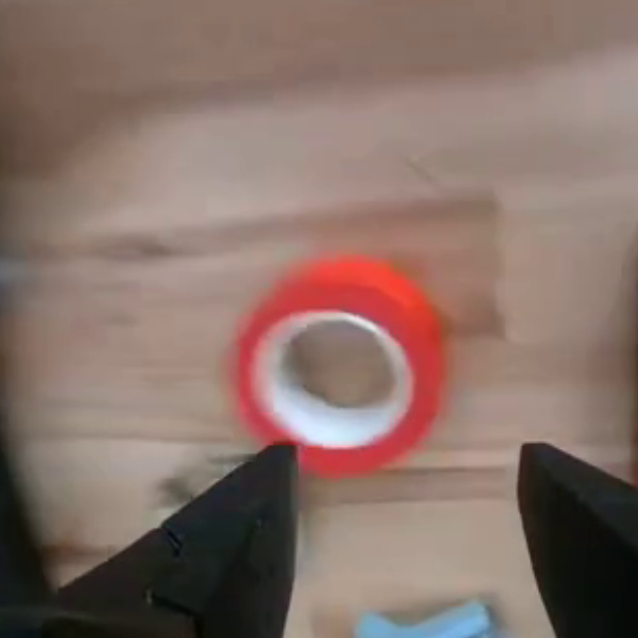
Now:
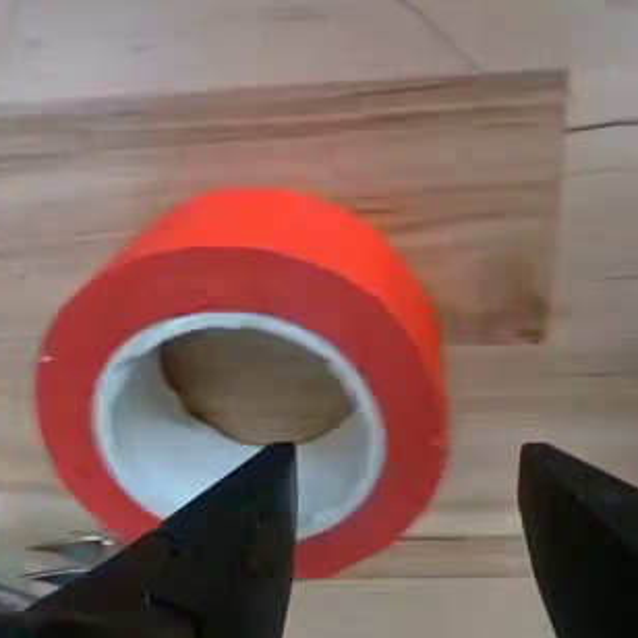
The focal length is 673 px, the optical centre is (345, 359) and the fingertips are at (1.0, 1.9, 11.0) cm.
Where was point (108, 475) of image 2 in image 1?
[266, 413]
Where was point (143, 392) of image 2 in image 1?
[286, 368]
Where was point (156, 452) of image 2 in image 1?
[294, 398]
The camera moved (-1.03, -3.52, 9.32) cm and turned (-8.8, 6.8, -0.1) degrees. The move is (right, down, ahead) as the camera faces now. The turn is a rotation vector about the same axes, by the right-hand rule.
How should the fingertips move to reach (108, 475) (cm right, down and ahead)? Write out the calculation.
Match in image 1: (266, 413)
Lens distortion: small
With the camera's turn undone = (266, 413) rotated by (8.8, -6.8, 0.1) degrees = (183, 309)
Shift in y = 309 - 475 = -166 px
Pixels from centre = 309 - 359 = -50 px
Depth = (focal length * move down - pixels from centre * move ahead) / shift = (673 * (-3.52) - (-50) * 9.32) / (-166) = (-2368.96 - (-466)) / (-166) = -1902.96 / (-166) = 11.5 cm
Right of the camera = (x - centre x) * depth / focal length = (108 - 345) * 11.5 / 673 = -4.0 cm
Down from the camera = (y - centre y) * depth / focal length = (475 - 359) * 11.5 / 673 = 2.0 cm
Offset = (right, down, depth) - fingertips = (-4.0, 2.0, 11.5) - (1.0, 1.9, 11.0) = (-5.0, 0.1, 0.5) cm
Between the fingers? no
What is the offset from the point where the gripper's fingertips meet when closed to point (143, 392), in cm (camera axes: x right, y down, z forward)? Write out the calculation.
Match in image 1: (286, 368)
Lens distortion: small
With the camera's turn undone = (286, 368) rotated by (8.8, -6.8, 0.1) degrees = (203, 263)
Shift in y = 263 - 392 = -129 px
Pixels from centre = 263 - 359 = -96 px
Depth = (focal length * move down - pixels from centre * move ahead) / shift = (673 * (-3.52) - (-96) * 9.32) / (-129) = (-2368.96 - (-894.72)) / (-129) = -1474.24 / (-129) = 11.4 cm
Right of the camera = (x - centre x) * depth / focal length = (143 - 345) * 11.4 / 673 = -3.4 cm
Down from the camera = (y - centre y) * depth / focal length = (392 - 359) * 11.4 / 673 = 0.6 cm
Offset = (right, down, depth) - fingertips = (-3.4, 0.6, 11.4) - (1.0, 1.9, 11.0) = (-4.4, -1.3, 0.4) cm
Between the fingers? maybe
